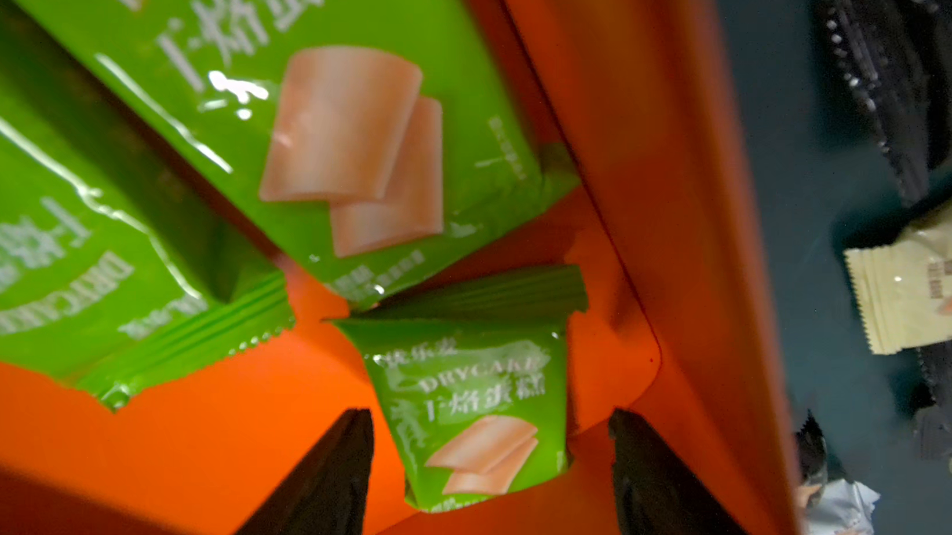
(1) What left-right shift would put the TCP in line with the green cookie packet located at 101,285? Use cm.
Solution: left by 6.0 cm
(2) in gripper frame, up/down to the green cookie packet located at 101,285? Use cm.
Solution: up by 5.2 cm
